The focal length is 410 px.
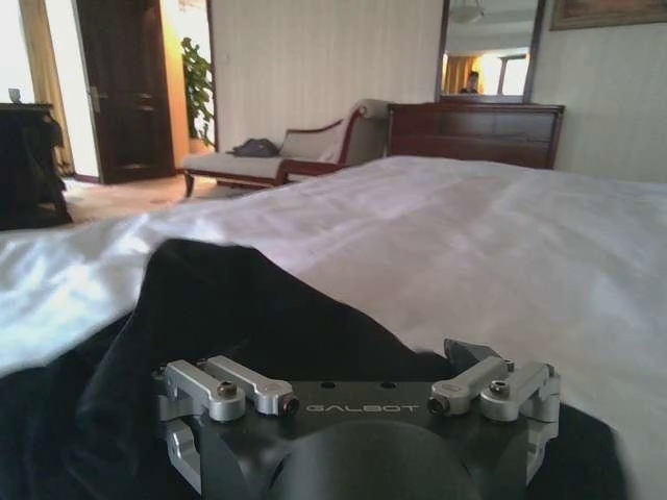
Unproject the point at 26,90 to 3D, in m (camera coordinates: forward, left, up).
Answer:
(3.965, 2.956, 1.607)

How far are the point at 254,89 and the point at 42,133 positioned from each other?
75.91 inches

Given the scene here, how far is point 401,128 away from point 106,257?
110.21 inches

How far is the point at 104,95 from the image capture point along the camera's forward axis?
13.556ft

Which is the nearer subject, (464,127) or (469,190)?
(469,190)

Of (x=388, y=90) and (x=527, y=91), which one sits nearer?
(x=527, y=91)

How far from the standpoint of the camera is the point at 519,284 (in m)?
0.411

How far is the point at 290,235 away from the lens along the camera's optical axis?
0.537m

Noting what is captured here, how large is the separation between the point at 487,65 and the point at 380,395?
11.147 feet

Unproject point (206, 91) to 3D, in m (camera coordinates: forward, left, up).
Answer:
(4.952, 1.481, 1.984)

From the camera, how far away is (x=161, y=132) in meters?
4.697

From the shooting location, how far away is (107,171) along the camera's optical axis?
4301mm

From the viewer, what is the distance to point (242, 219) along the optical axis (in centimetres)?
58.3

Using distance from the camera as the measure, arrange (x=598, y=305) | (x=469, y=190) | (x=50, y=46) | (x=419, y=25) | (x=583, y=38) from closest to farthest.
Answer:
1. (x=598, y=305)
2. (x=469, y=190)
3. (x=583, y=38)
4. (x=419, y=25)
5. (x=50, y=46)

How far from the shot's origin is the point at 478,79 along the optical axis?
3.036 metres

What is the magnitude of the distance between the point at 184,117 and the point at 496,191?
486.8cm

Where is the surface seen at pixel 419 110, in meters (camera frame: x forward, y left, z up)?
(2.900, -0.648, 1.019)

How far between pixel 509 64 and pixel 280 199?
2861mm

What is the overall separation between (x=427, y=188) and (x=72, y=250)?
0.631m

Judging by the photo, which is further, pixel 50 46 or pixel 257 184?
pixel 50 46

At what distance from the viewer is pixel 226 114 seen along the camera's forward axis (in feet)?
13.955

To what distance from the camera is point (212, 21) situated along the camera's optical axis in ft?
13.268

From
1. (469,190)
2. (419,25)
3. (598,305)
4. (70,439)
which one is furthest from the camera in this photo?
(419,25)
